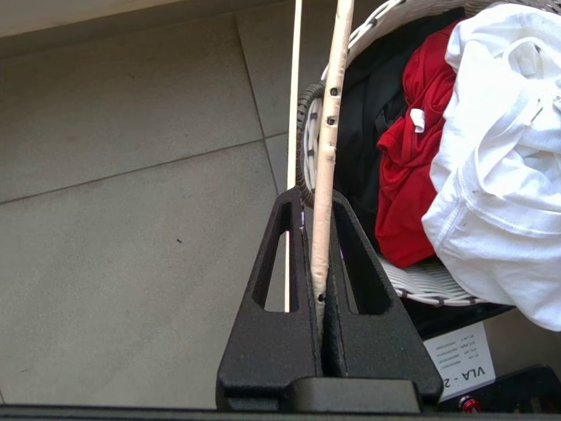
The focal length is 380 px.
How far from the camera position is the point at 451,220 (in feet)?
1.193

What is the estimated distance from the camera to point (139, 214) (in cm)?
70.0

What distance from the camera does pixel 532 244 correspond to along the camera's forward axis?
348 mm

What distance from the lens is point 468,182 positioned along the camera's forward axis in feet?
1.136

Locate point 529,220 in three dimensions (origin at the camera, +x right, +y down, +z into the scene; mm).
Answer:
(219, 9, 336)

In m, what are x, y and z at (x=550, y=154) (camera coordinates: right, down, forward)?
(0.239, -0.050, 0.338)

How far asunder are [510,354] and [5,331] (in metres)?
0.839

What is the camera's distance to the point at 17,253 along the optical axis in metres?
0.681

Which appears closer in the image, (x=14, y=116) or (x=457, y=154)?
(x=457, y=154)

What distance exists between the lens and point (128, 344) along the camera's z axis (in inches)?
28.16

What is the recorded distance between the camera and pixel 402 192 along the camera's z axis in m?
0.419

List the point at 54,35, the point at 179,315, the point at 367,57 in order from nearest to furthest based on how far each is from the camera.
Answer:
the point at 367,57
the point at 54,35
the point at 179,315

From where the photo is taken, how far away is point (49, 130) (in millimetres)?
670

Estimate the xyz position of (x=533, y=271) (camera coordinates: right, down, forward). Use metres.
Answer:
(0.239, 0.057, 0.361)

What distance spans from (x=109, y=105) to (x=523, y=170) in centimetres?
63.9

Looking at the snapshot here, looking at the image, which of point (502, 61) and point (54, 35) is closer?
point (502, 61)

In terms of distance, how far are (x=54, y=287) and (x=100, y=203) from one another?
0.579ft

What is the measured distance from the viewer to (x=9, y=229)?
67.6 cm

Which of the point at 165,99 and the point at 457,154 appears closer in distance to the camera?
the point at 457,154

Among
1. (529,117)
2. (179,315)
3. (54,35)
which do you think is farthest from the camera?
(179,315)

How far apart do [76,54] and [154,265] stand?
1.299 ft

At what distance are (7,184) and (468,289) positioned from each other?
29.31 inches

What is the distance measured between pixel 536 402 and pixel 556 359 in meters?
0.068
